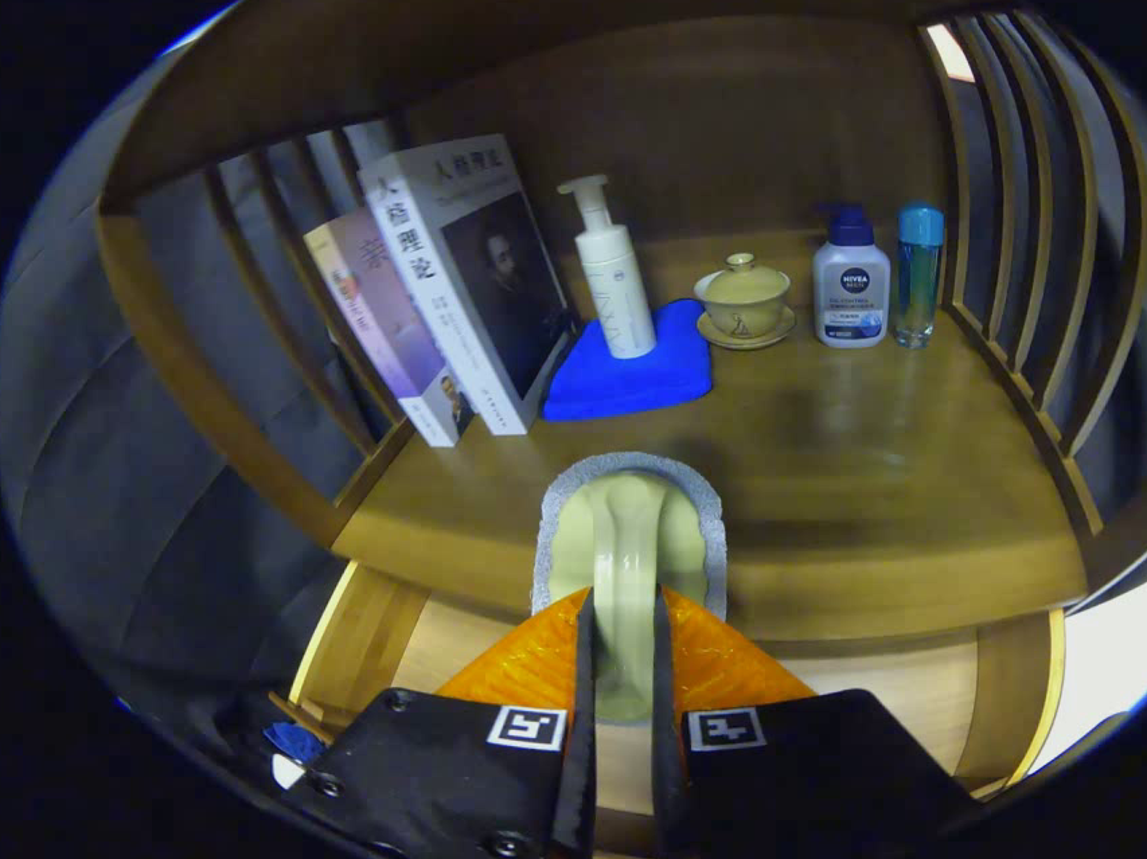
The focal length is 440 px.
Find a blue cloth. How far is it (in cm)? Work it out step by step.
Position in the image: (604, 385)
Edge pixels: (554, 374), (707, 347)
Size in the image = √((707 - 554)² + (374 - 347)²) = 155 px
Actual size ≈ 13.4 cm
Distance = focal length · actual size / size in the image = 440 · 13.4 / 155 = 38.0 cm
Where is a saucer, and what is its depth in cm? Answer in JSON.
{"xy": [717, 338], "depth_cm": 37.8}
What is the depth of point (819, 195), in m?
0.332
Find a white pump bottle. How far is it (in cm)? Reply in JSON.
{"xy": [604, 241], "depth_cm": 32.0}
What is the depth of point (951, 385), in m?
0.284
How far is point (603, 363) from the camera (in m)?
0.382
